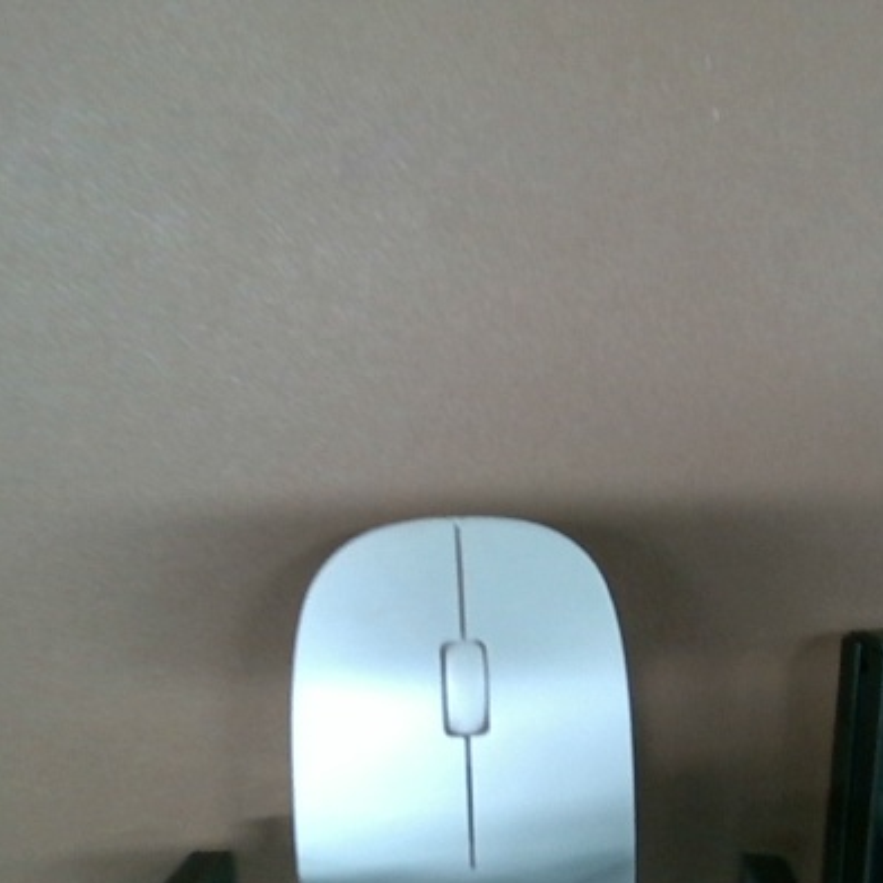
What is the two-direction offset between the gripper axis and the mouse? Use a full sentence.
Aiming the tool tip at the mouse without moving forward requires 3 mm to the left and 33 mm up.
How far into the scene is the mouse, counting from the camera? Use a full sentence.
In camera coordinates, the mouse has a depth of 142 mm.
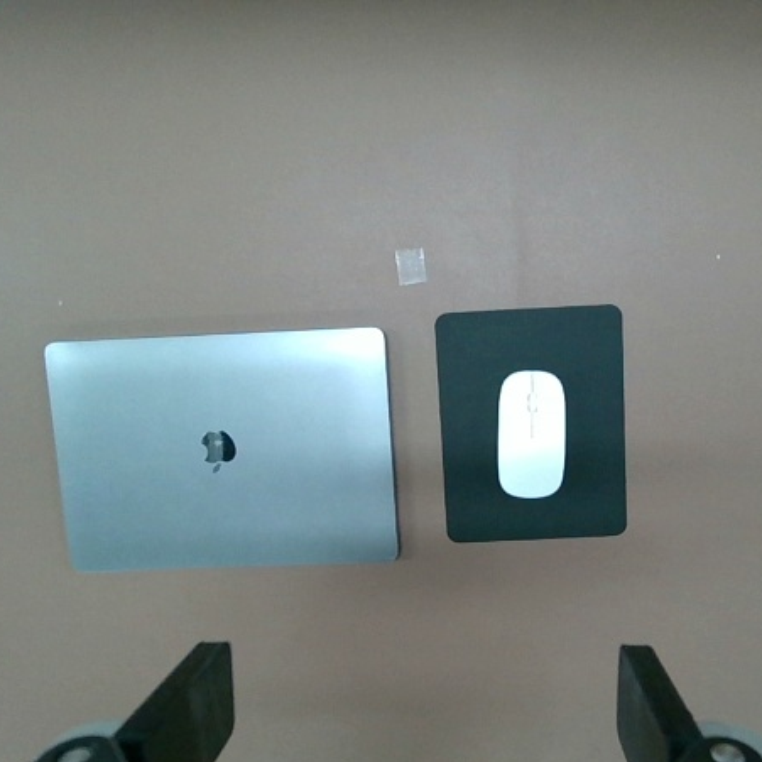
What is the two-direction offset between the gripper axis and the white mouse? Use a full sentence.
Aiming the tool tip at the white mouse without moving forward requires 67 mm to the right and 40 mm up.
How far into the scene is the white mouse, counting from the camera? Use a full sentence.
In camera coordinates, the white mouse has a depth of 579 mm.
